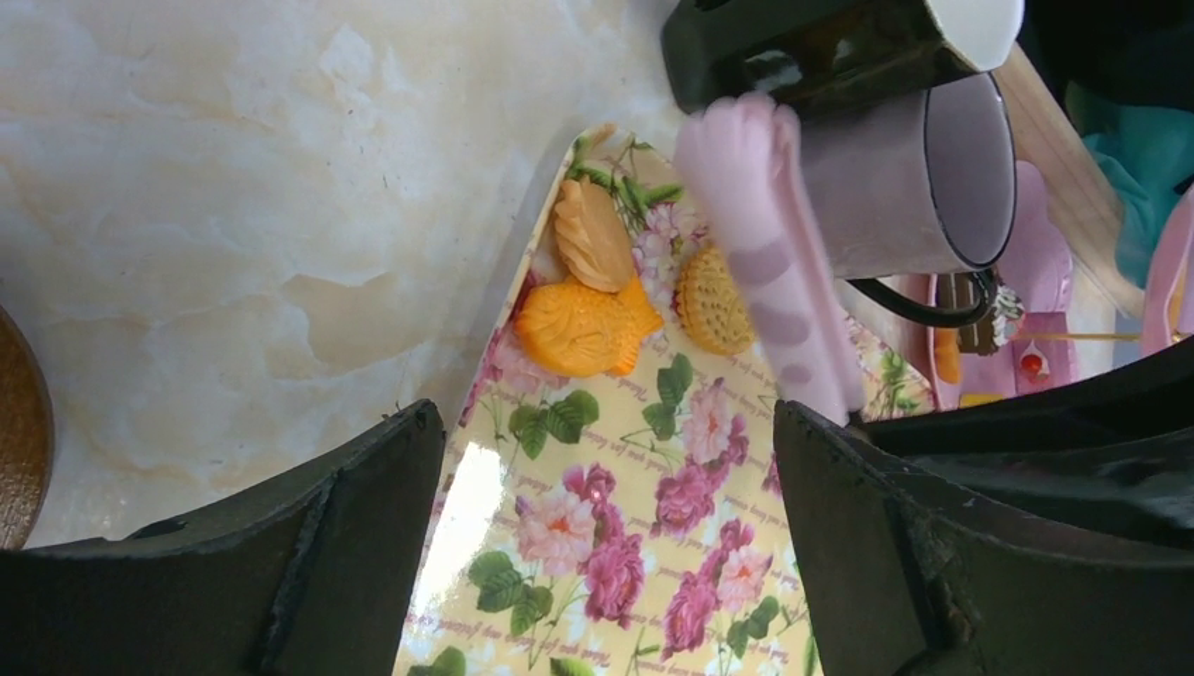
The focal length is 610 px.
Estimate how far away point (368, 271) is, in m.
0.18
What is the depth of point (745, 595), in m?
0.28
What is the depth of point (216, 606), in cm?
6.4
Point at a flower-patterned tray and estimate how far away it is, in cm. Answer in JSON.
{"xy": [611, 562], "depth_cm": 23.3}
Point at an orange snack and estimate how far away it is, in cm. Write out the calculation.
Pixel: (582, 327)
Edge pixels: (587, 286), (589, 376)
Apparent size = sqrt((589 - 587)**2 + (376 - 286)**2) = 90 px
True size ~ 3.1 cm
Distance from the camera = focal length * true size / apparent size = 610 * 3.1 / 90 = 21.0 cm
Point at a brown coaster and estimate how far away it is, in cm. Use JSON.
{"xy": [27, 418], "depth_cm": 12.2}
